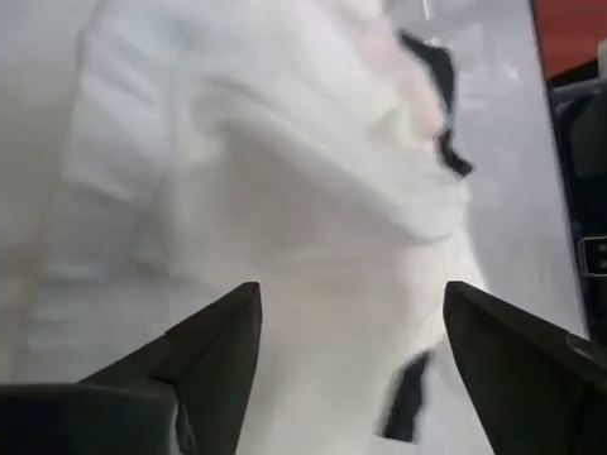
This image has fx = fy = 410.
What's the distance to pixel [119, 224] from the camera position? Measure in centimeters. roughly 20 centimeters
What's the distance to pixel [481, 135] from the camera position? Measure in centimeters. roughly 38 centimeters
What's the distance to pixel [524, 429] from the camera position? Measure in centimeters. roughly 7 centimeters
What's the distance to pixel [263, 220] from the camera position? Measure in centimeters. roughly 25 centimeters
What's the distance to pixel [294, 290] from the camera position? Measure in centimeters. roughly 26 centimeters
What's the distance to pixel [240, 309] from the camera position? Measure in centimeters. roughly 9 centimeters
